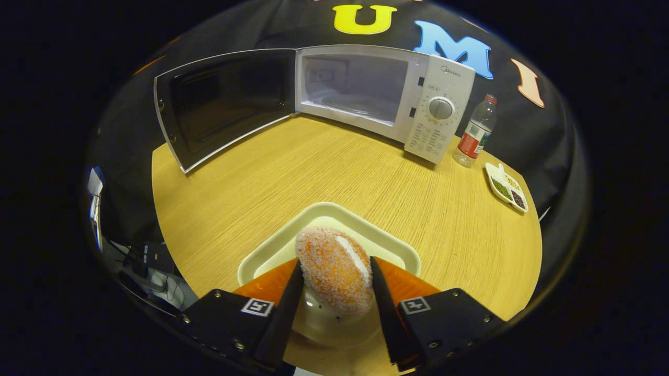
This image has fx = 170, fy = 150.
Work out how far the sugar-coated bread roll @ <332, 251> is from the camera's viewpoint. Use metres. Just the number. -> 0.123
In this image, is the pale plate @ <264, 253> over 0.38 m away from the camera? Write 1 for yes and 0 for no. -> 0
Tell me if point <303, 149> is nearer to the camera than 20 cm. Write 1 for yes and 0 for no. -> 0
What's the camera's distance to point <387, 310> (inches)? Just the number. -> 2.8
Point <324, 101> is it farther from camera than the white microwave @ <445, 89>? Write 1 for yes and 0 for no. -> 1
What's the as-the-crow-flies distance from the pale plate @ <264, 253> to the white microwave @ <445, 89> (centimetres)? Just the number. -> 35.7
